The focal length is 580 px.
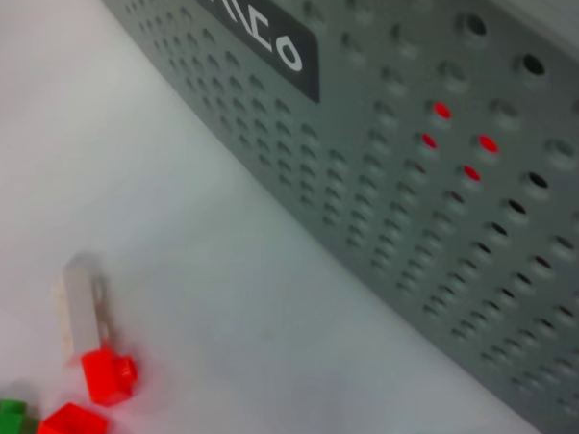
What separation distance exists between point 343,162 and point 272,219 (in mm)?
85

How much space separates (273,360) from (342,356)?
25 mm

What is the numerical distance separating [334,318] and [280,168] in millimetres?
60

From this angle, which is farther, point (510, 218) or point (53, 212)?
point (53, 212)

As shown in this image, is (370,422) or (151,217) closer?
(370,422)

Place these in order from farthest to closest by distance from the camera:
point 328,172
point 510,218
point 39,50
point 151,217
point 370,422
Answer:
point 39,50
point 151,217
point 370,422
point 328,172
point 510,218

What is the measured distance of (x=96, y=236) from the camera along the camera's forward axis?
8.96 inches

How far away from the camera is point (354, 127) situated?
12.9 cm

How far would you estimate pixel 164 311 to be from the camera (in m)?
0.214

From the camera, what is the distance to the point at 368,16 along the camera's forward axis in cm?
9.7

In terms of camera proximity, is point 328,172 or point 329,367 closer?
point 328,172

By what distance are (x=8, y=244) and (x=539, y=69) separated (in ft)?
0.679

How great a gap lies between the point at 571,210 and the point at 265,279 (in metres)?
0.138

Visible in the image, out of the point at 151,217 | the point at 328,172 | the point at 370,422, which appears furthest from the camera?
the point at 151,217

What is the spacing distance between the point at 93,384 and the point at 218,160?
3.84 inches

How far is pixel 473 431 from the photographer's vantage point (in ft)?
0.637

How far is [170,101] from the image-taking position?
25.2cm

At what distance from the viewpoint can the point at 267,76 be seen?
0.486 feet

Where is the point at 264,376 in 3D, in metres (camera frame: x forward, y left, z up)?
(0.204, 0.009, -0.056)

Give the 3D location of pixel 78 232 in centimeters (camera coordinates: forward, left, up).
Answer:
(22.8, 8.2, -0.6)

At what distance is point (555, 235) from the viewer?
102 mm

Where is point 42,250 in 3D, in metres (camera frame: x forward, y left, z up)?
(0.226, 0.094, -0.013)

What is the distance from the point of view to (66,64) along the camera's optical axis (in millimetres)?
262
